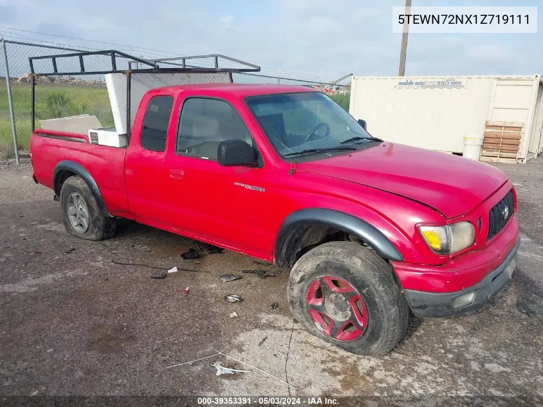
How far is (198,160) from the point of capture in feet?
12.8

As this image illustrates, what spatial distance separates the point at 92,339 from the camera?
3321mm

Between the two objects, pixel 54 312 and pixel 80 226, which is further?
pixel 80 226

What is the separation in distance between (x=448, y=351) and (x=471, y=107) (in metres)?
12.4

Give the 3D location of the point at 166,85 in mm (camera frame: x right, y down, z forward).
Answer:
(-1209, -1360, 5108)

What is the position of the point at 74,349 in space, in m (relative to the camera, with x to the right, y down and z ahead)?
(-1.42, 1.05, 3.20)

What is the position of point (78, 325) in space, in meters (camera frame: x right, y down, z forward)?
(-1.53, 0.96, 3.52)

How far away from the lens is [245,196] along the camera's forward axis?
358 cm

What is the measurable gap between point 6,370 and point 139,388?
37.2 inches

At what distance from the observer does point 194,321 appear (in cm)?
360

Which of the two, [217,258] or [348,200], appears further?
[217,258]

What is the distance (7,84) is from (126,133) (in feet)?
21.3

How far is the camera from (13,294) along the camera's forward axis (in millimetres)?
4022

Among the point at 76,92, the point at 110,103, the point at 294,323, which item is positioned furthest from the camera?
the point at 76,92

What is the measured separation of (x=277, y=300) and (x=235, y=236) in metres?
0.72

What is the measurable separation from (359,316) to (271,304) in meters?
1.01

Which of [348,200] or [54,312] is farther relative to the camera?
[54,312]

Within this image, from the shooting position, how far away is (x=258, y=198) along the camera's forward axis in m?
3.50

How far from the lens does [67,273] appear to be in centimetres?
449

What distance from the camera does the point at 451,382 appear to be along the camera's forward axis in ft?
9.49

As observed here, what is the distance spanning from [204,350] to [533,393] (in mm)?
2160

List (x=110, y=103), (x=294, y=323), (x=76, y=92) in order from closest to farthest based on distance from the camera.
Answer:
1. (x=294, y=323)
2. (x=110, y=103)
3. (x=76, y=92)

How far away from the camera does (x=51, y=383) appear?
9.29ft
